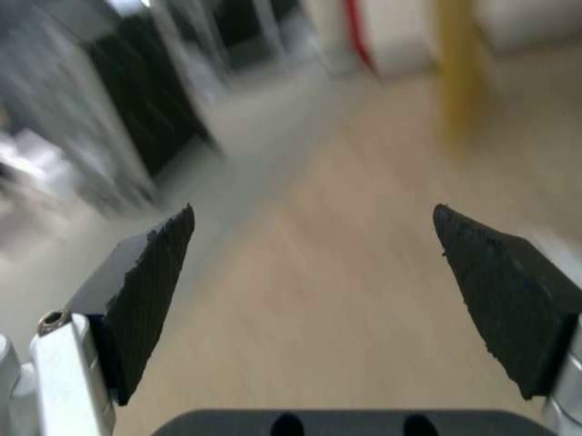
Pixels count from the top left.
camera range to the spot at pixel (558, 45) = 0.97 m
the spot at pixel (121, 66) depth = 1.34 m
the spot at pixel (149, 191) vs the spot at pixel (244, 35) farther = the spot at pixel (244, 35)
